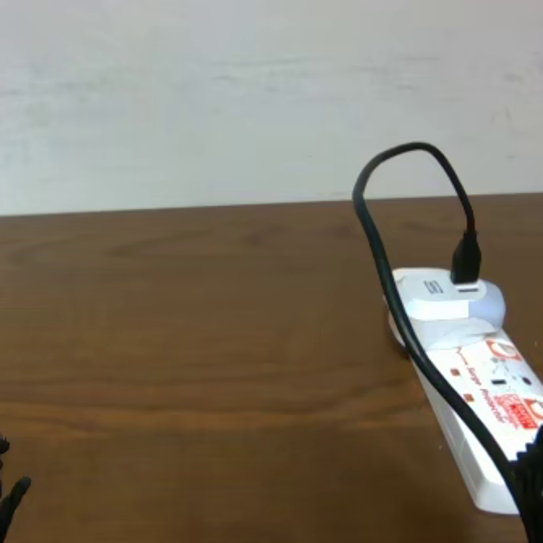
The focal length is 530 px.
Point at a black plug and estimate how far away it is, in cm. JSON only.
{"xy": [467, 252], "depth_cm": 33.9}
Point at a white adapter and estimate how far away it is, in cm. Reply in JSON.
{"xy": [456, 313], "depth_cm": 32.6}
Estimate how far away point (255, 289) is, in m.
0.46
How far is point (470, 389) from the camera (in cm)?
30.9
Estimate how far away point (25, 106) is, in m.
0.56
